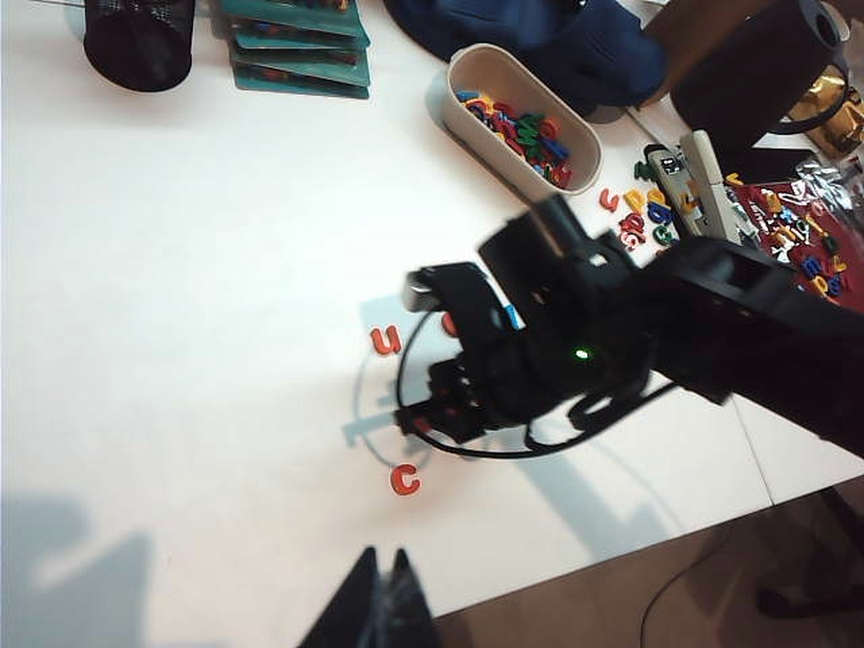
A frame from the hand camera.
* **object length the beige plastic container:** 18.9cm
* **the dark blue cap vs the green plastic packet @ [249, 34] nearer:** The green plastic packet
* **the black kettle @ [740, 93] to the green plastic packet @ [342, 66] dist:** 51.3cm
